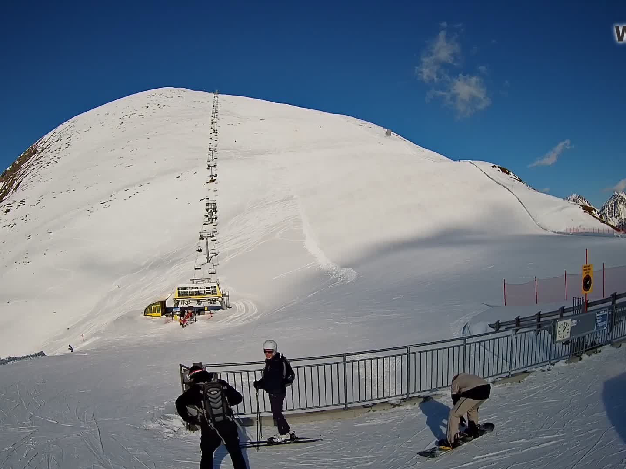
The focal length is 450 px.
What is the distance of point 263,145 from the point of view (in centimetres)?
5566

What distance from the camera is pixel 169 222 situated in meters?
41.0

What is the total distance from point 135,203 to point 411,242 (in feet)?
84.8

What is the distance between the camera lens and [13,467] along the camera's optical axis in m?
6.98

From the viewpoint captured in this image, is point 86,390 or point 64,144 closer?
point 86,390

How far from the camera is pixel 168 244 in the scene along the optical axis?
38.4m

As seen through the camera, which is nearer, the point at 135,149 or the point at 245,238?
the point at 245,238

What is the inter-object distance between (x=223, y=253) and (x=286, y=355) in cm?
2186

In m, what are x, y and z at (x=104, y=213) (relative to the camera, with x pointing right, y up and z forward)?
(-19.37, 2.01, 42.05)

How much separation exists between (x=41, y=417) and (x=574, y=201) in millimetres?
59010

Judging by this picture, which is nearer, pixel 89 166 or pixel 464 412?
pixel 464 412

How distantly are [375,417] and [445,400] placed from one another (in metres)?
1.54

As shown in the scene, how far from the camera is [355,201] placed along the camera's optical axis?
44652 mm

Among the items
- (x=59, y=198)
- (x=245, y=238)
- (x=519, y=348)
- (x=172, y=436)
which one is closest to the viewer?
(x=172, y=436)

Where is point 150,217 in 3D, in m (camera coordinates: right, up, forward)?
(-14.81, 1.54, 41.35)

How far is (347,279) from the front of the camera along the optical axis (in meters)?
29.4

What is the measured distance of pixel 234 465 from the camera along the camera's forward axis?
565 centimetres

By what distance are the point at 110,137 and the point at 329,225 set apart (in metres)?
35.4

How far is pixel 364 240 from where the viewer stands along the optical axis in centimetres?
3875

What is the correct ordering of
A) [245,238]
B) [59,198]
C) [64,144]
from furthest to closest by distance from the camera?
[64,144] → [59,198] → [245,238]

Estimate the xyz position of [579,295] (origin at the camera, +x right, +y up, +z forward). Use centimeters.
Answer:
(1056, -240, 1799)

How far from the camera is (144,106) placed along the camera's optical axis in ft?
225

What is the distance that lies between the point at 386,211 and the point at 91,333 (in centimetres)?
2766
